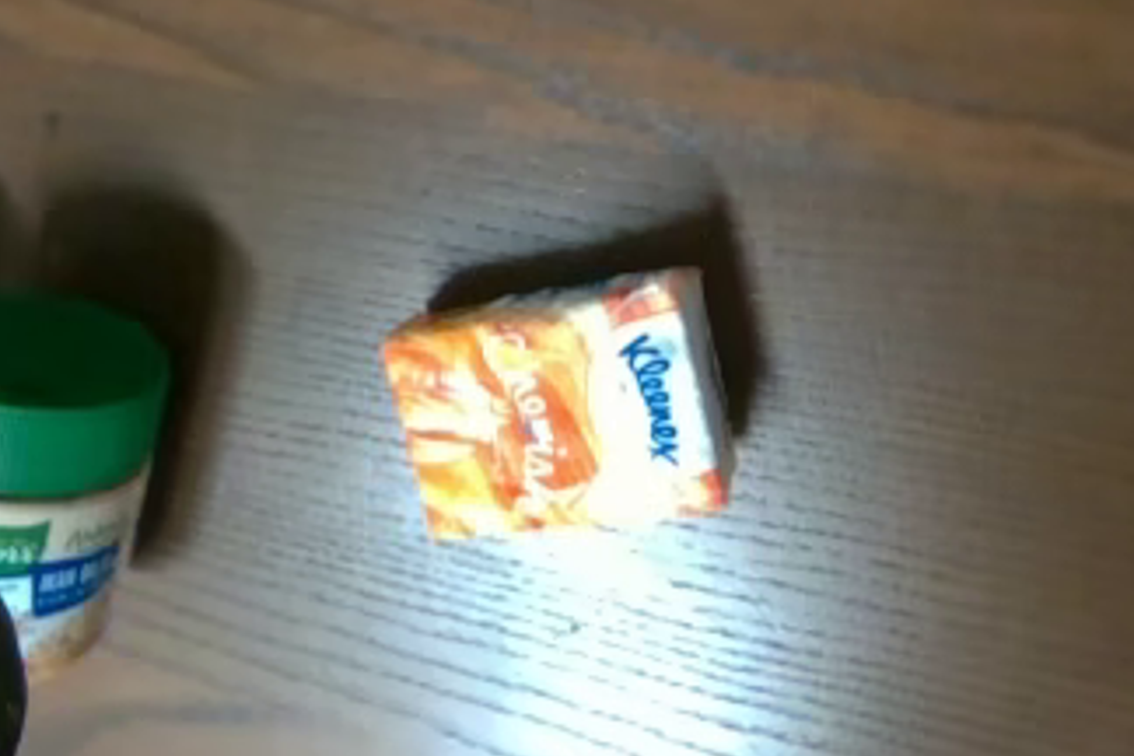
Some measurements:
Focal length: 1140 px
[request] The orange packet at x=561, y=404 width?
A) 52 millimetres
B) 30 millimetres
C) 17 millimetres
[reply] A) 52 millimetres
[request] How much does the orange packet at x=561, y=404 measure along its longest side?
A) 74 millimetres
B) 45 millimetres
[reply] A) 74 millimetres
